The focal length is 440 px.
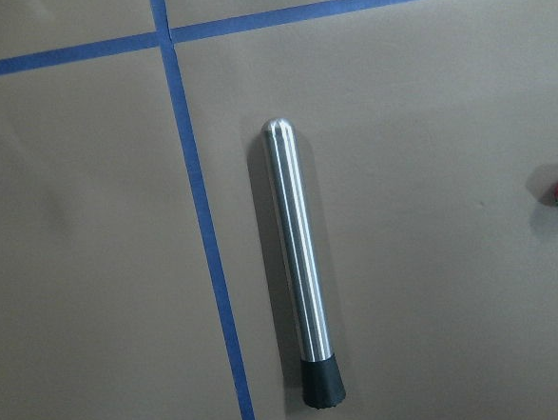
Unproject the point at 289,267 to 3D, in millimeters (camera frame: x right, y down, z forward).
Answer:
(7, 41, 314)

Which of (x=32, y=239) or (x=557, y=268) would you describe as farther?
(x=557, y=268)

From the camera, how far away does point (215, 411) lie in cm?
33.7

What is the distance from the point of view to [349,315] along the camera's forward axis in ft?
1.112

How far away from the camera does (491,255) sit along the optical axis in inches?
13.59

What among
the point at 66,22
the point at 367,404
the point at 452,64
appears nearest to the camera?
the point at 66,22

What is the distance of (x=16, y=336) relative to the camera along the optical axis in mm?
313

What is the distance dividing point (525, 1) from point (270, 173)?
0.223 m

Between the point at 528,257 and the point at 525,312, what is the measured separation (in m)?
0.045

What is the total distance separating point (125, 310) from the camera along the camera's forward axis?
1.050 ft

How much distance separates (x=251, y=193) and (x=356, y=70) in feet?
0.378

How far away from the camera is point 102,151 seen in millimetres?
305

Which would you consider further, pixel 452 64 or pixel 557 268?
pixel 557 268

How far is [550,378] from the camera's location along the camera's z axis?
0.364m

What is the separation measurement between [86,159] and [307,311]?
0.188 metres

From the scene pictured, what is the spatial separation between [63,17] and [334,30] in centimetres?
18.3

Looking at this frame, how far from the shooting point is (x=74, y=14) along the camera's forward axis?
0.957 feet

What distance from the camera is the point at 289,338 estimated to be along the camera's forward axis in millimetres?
336

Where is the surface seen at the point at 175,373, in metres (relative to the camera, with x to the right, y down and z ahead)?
(-0.078, 0.123, 0.330)

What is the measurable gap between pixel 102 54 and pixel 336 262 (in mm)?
220

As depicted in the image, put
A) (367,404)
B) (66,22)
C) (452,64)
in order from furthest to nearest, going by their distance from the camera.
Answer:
(367,404) > (452,64) > (66,22)

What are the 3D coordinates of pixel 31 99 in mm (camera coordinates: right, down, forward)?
(-167, -75, 295)

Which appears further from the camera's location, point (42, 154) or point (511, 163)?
point (511, 163)
